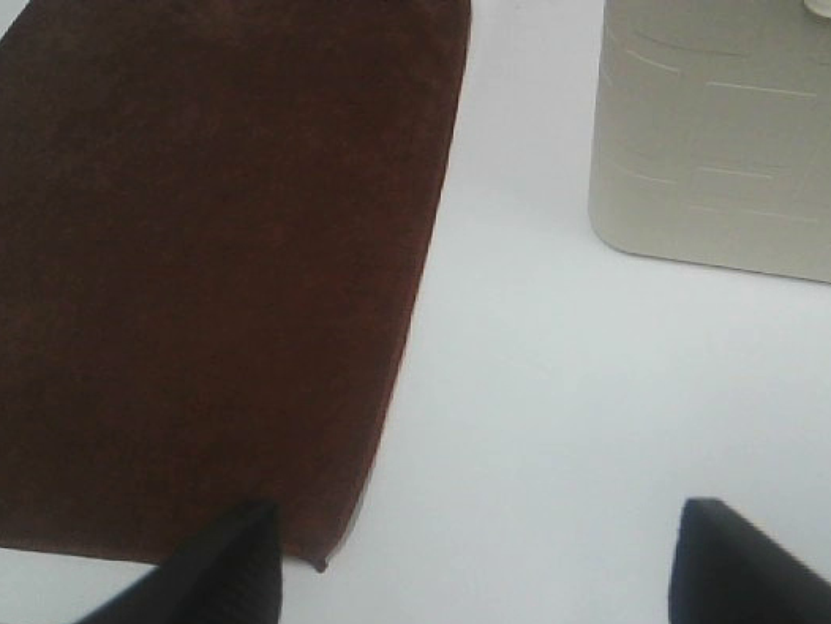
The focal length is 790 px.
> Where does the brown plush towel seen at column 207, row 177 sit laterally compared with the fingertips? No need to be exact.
Left 6 inches
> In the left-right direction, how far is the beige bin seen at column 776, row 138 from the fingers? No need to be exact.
Right 6 inches
